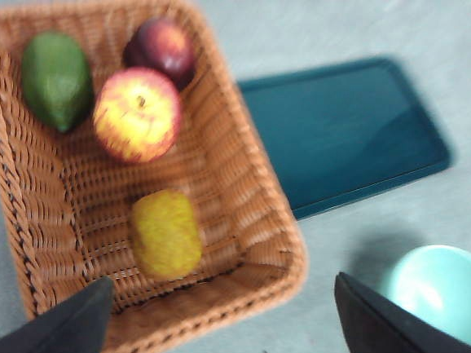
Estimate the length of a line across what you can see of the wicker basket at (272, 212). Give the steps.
Real span ≈ 20.0 cm
Edges: (2, 210), (248, 113)
Span in the image = √((248 − 2)² + (210 − 113)²) = 264 px
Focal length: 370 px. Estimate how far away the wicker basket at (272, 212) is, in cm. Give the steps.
Distance from the camera = focal length × real span ÷ span in the image = 370 × 20.0 ÷ 264 = 28.0 cm
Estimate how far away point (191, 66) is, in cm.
33.1
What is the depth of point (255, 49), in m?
0.431
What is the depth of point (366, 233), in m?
0.378
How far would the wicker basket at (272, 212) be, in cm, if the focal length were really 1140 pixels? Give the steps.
Distance from the camera = focal length × real span ÷ span in the image = 1140 × 20.0 ÷ 264 = 86.4 cm
